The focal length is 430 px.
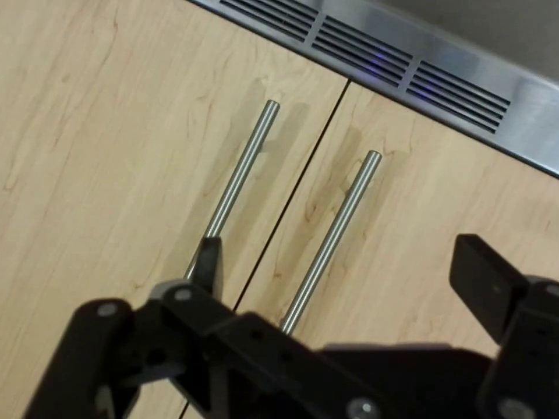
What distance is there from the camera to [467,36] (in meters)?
0.376

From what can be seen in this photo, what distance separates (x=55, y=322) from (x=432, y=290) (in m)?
0.333

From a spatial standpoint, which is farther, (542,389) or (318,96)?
(318,96)

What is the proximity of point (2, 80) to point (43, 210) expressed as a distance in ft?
0.411

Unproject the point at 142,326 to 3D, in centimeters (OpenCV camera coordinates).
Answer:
(-3.5, 3.0, 10.8)

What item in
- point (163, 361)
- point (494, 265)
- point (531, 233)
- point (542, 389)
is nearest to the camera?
point (542, 389)

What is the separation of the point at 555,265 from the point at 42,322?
1.472 feet

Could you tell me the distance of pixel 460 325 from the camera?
0.371 meters

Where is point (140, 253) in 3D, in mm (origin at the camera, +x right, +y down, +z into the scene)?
(-124, 39, 374)

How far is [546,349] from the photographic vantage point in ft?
0.295

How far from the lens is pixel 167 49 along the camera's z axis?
14.79 inches

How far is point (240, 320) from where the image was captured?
96 millimetres

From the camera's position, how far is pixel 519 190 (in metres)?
0.374

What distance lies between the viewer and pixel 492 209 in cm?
37.3

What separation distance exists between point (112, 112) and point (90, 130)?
0.083ft

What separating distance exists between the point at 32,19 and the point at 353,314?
1.278 ft

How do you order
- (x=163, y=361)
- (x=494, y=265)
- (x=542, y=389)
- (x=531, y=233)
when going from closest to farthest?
(x=542, y=389), (x=163, y=361), (x=494, y=265), (x=531, y=233)

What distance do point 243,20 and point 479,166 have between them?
0.244 metres

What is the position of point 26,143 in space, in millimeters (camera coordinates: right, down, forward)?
(-229, -60, 377)

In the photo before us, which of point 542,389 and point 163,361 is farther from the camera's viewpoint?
point 163,361

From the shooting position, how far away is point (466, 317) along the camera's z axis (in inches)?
14.59

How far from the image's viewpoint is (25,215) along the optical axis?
1.236 feet

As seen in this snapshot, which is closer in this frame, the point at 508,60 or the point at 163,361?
the point at 163,361
